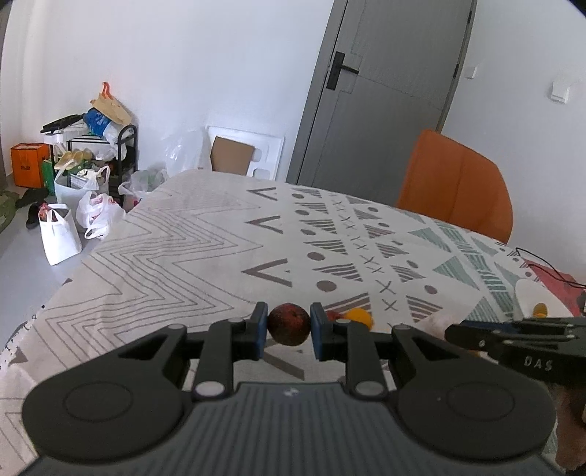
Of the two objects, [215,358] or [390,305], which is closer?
[215,358]

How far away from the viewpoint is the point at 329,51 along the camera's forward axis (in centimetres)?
120.6

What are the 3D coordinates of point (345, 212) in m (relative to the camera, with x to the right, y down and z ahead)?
(0.078, -0.047, 0.385)

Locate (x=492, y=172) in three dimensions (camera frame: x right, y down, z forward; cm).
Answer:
(64.8, -23.3, 67.9)

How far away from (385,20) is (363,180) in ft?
3.39

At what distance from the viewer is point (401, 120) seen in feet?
4.69

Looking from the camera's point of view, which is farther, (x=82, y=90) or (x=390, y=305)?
(x=82, y=90)

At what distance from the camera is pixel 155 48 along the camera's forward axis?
3.678 ft

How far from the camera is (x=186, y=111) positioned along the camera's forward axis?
4.489 feet

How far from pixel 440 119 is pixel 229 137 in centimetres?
131.7

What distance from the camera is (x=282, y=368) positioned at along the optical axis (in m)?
0.17

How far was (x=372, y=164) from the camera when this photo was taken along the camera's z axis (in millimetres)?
1584

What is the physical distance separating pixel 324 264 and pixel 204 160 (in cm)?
131.5

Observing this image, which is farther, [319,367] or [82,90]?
[82,90]

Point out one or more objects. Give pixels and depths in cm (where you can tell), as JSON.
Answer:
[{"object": "orange chair", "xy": [454, 183], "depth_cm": 69.2}, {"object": "patterned tablecloth", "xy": [183, 249], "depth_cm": 24.0}, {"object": "black cable", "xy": [542, 267]}, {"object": "cluttered rack", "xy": [88, 161], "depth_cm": 120.5}, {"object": "small orange fruit", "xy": [360, 317]}, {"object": "dark red fruit", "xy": [288, 324], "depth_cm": 12.5}]

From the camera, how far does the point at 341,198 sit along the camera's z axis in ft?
1.39

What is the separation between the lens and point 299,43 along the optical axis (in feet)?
3.89

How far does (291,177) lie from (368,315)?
1496 millimetres
